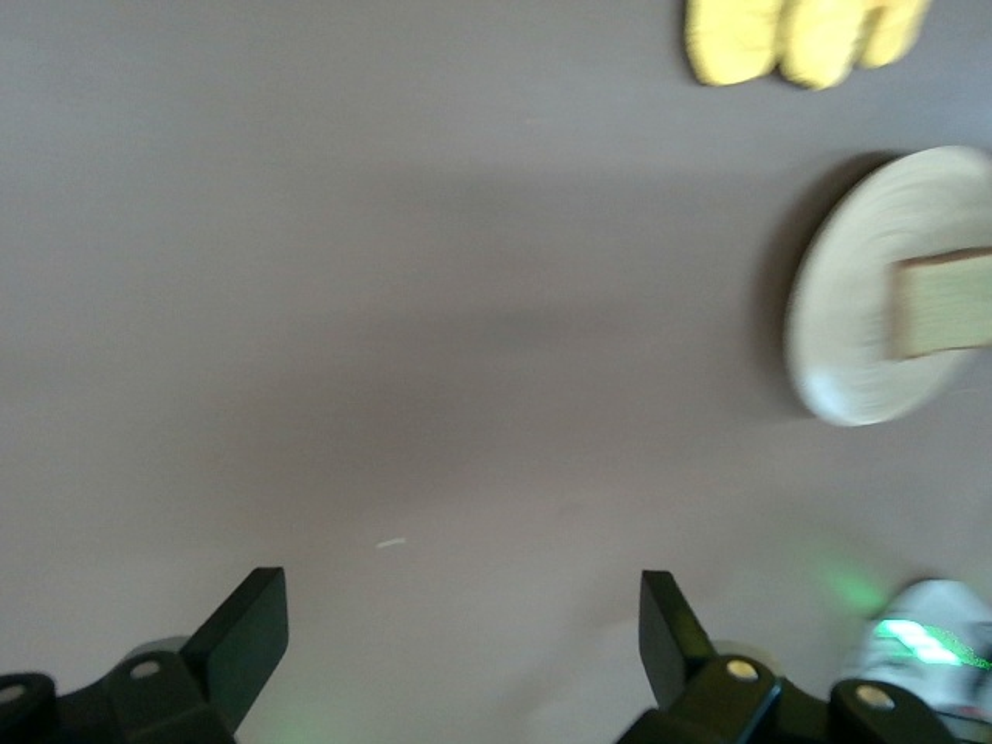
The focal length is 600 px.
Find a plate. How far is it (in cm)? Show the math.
Pixel: (924, 205)
Edge pixels: (868, 423), (906, 157)
Apparent span = √((906 − 868)² + (423 − 157)²) = 269 px
Real span ≈ 29.7 cm
Distance = focal length × real span / apparent span = 600 × 29.7 / 269 = 66.2 cm
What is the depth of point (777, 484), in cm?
72.8
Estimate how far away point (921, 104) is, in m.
0.612
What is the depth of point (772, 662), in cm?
86.1
